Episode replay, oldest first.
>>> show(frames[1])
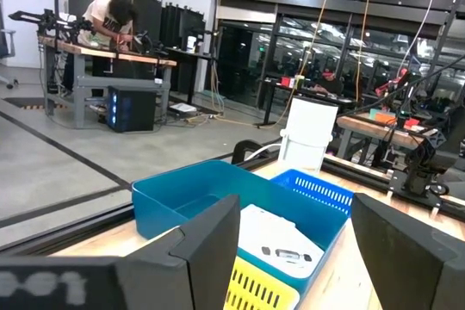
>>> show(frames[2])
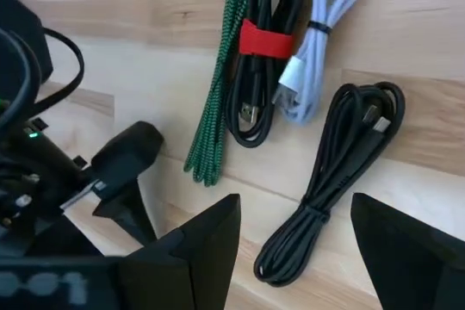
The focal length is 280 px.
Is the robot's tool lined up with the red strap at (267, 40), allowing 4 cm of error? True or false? false
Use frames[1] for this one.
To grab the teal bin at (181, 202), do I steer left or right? left
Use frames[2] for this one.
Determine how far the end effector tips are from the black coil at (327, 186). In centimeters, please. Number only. 5.4
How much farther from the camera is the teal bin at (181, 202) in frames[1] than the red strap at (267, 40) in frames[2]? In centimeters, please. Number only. 29.5
